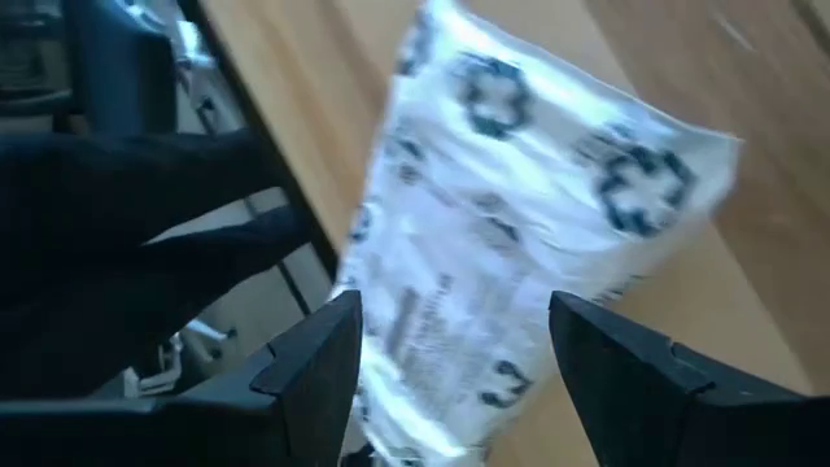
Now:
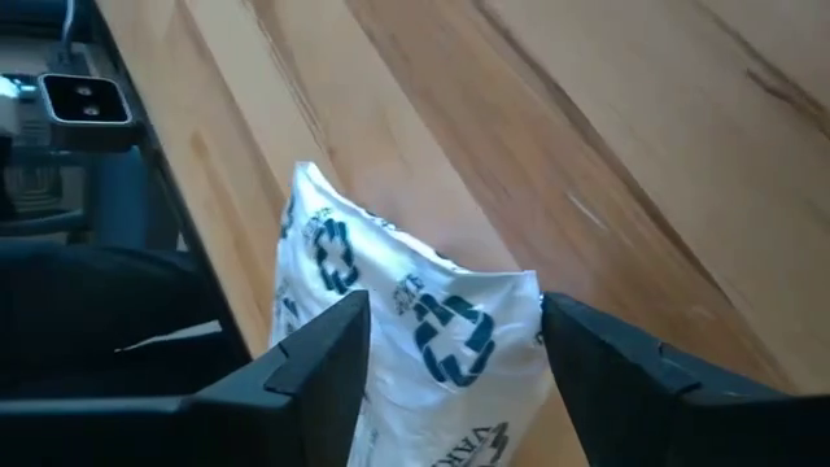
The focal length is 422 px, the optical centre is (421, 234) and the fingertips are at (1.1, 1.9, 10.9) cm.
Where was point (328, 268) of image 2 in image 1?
[483, 112]
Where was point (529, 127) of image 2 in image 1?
out of view
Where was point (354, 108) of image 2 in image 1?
out of view
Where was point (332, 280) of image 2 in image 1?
[487, 124]
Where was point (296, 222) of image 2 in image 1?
[434, 58]
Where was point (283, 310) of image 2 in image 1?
[399, 153]
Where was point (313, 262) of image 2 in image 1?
[459, 104]
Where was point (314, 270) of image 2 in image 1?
[460, 112]
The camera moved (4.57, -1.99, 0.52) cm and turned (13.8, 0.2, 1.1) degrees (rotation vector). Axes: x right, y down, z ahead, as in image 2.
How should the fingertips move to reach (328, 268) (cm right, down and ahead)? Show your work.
Same point in image 1: (483, 112)
Lens distortion: small
Corrected for the turn = (483, 112) rotated by (-13.8, -0.2, -1.1) degrees = (478, 216)
Disparity in x = 478 − 328 = 150 px
Pixels from centre = 478 − 421 = 57 px
Depth = (focal length × move right − pixels from centre × move ahead) ÷ disparity = (422 × 4.57 − 57 × 0.52) ÷ 150 = (1928.54 − 29.64) ÷ 150 = 1898.9 ÷ 150 = 12.7 cm
Right of the camera = (x − centre x) × depth ÷ focal length = (328 − 421) × 12.7 ÷ 422 = -2.8 cm
Down from the camera = (y − centre y) × depth ÷ focal length = (268 − 234) × 12.7 ÷ 422 = 1.0 cm
From the fingertips = (right, down, depth) − fingertips = (-2.8, 1.0, 12.7) − (1.1, 1.9, 10.9) = (-3.9, -0.9, 1.8) cm
Between the fingers? no
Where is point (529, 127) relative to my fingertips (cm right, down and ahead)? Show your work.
Same point in image 1: out of view, so can't triangulate
Estimated depth ≈ 13.1 cm
Right of the camera = (x − centre x) × depth ÷ focal length = (529 − 421) × 13.1 ÷ 422 = 3.4 cm
Down from the camera = (y − centre y) × depth ÷ focal length = (127 − 234) × 13.1 ÷ 422 = -3.3 cm
From the fingertips = (right, down, depth) − fingertips = (3.4, -3.3, 13.1) − (1.1, 1.9, 10.9) = (2.3, -5.2, 2.2) cm
Between the fingers? no
